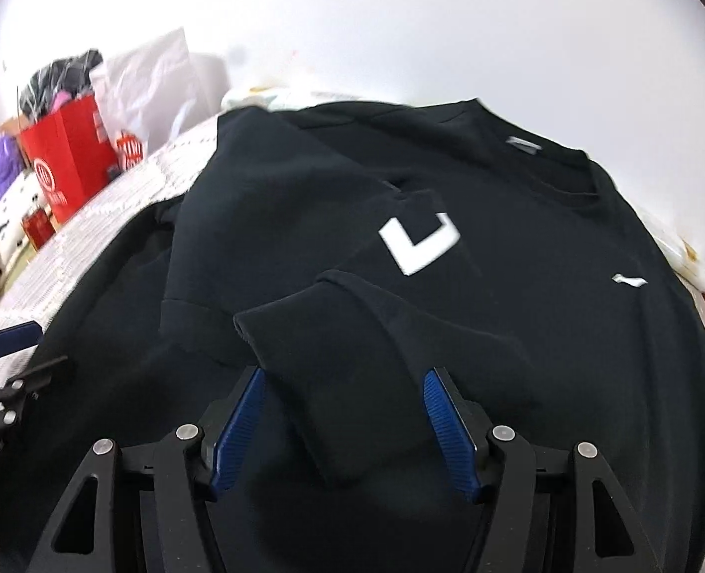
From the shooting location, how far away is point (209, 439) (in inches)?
2.59

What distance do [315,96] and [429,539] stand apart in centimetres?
46.8

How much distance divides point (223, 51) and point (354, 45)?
208mm

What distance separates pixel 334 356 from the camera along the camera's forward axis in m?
0.133

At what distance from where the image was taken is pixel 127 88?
0.296 m

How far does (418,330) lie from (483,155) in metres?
0.258

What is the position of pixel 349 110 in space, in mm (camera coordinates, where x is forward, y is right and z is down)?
(316, -3, -205)

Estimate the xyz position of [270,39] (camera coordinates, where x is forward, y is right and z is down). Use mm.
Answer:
(314, -112, -347)

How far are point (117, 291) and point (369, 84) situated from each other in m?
0.365

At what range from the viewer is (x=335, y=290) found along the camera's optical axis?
0.145 metres

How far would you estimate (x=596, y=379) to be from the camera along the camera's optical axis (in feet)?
0.530

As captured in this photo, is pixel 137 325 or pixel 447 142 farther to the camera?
pixel 447 142

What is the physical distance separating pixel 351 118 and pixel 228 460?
1.119ft

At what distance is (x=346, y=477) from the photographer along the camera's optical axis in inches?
4.47

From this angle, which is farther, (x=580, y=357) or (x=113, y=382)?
(x=580, y=357)

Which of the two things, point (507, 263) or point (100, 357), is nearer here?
point (100, 357)

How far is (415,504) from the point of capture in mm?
109

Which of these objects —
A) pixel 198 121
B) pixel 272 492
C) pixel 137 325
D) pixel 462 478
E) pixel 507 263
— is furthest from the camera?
pixel 198 121

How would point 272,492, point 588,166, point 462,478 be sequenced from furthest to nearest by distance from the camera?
point 588,166, point 272,492, point 462,478

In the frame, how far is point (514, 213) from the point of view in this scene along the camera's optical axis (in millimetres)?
270

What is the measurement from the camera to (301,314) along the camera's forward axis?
0.137m

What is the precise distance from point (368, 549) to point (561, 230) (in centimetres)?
32.2

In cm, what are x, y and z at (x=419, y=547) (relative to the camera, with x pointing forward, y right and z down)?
(9.7, 3.1, 11.5)
